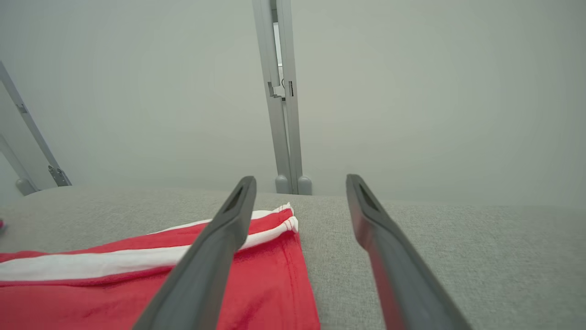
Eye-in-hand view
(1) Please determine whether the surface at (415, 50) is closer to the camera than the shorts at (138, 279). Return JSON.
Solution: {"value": false}
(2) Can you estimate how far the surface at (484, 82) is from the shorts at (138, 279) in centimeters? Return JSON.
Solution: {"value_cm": 63.2}
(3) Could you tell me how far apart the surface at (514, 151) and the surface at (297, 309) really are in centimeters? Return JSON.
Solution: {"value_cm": 58.9}
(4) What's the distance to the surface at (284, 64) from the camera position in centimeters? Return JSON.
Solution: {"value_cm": 52.1}
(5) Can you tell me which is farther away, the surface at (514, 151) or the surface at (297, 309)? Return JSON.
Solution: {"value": "surface at (514, 151)"}
